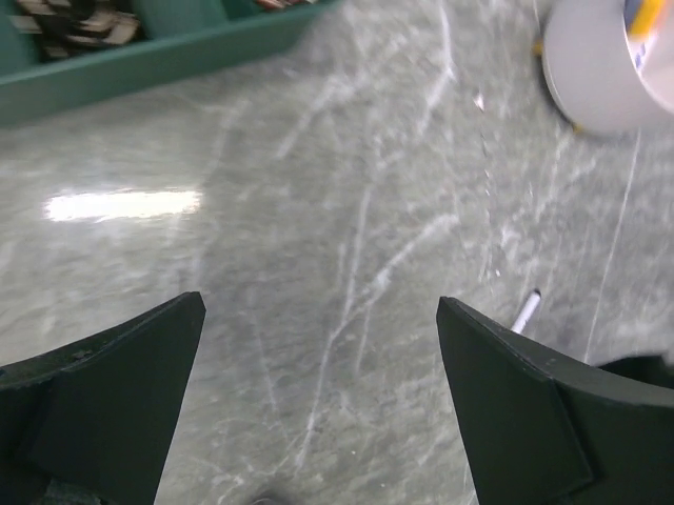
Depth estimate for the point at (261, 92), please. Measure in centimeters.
31.1 cm or so.
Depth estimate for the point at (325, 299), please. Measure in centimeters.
33.4 cm or so.
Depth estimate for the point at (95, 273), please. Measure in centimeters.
27.8 cm or so.
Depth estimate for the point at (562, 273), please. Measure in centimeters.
41.9 cm or so.
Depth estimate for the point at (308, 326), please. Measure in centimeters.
33.0 cm or so.
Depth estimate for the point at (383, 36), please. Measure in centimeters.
34.3 cm or so.
